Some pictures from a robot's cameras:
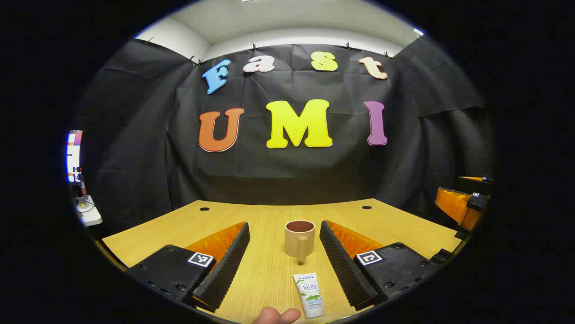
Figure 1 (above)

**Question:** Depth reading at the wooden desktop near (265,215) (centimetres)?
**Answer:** 55.2 centimetres, roughly.

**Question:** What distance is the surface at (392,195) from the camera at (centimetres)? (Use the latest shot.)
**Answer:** I'd estimate 65.7 centimetres.

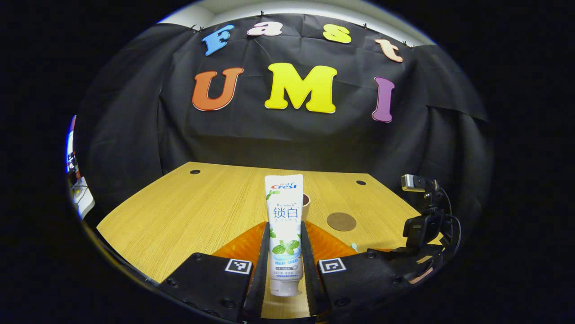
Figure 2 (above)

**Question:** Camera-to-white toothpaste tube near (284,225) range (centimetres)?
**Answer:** 12.2 centimetres from the camera.

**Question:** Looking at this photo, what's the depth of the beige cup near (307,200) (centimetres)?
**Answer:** It's roughly 31.7 centimetres from the lens.

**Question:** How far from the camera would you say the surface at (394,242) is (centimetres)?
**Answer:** It's about 24.7 centimetres away.

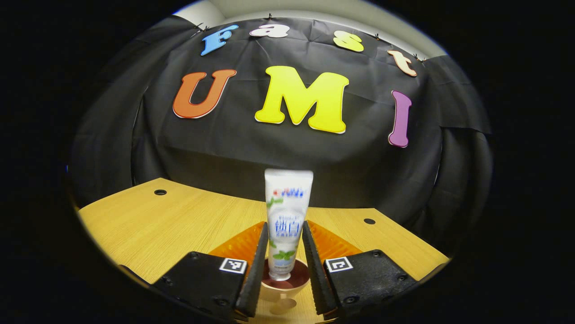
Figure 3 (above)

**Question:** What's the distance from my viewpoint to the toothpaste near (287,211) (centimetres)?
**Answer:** Looks like 11.7 centimetres.

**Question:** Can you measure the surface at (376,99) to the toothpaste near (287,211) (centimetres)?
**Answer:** Roughly 66.1 centimetres in a straight line.

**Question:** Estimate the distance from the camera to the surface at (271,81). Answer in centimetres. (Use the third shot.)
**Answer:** The depth is 46.3 centimetres.

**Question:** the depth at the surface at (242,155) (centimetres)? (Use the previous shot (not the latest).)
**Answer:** About 68.8 centimetres.

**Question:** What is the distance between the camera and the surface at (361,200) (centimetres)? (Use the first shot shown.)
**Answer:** Depth: 66.9 centimetres.

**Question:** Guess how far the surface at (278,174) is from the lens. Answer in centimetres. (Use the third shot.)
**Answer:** Somewhere near 11.2 centimetres.

